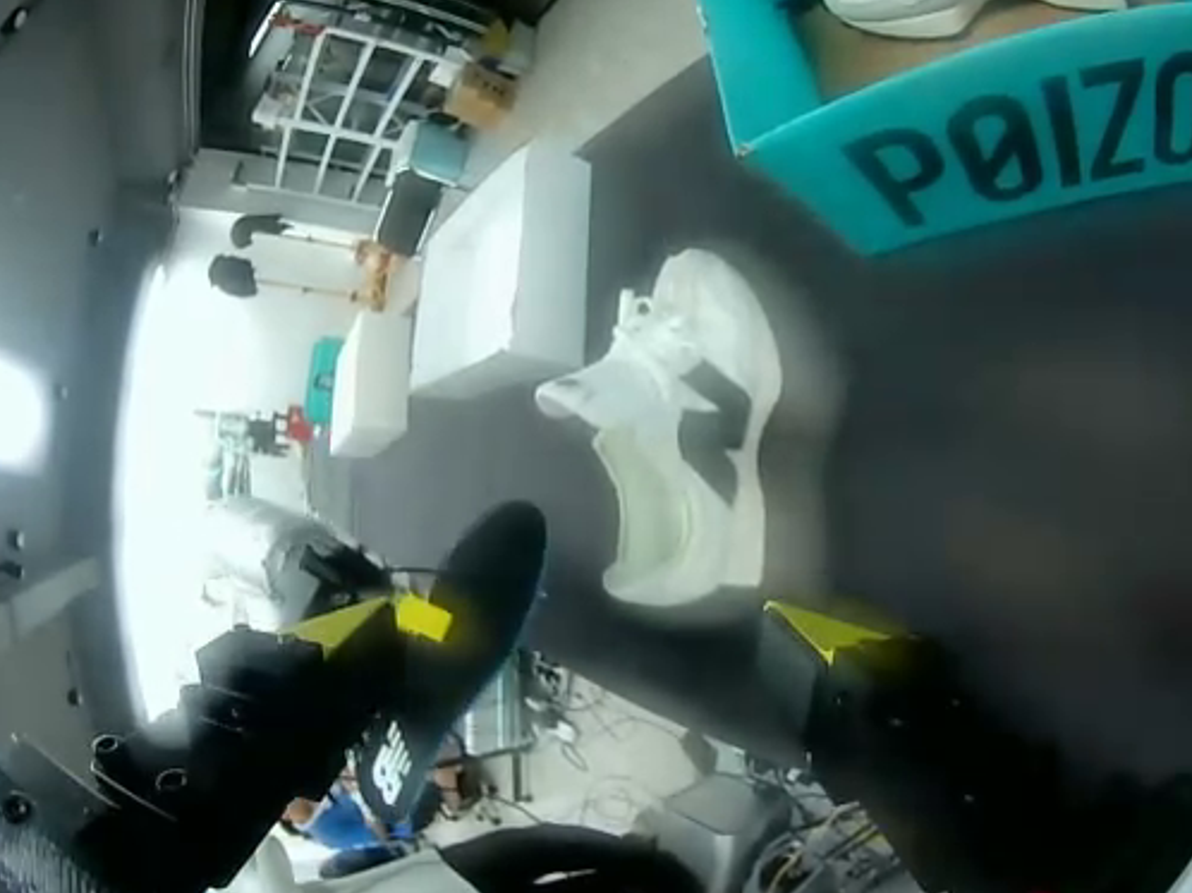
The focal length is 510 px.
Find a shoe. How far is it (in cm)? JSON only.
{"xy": [678, 403], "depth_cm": 35.3}
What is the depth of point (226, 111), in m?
3.382
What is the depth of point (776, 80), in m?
0.285
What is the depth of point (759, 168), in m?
0.235
